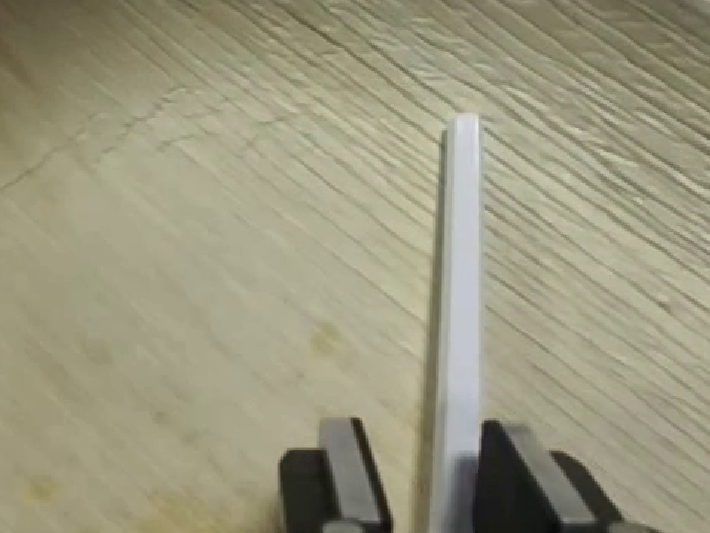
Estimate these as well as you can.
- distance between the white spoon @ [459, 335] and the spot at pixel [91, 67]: 8 cm
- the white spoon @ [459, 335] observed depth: 20 cm
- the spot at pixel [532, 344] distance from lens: 20 cm
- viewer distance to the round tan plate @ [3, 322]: 19 cm
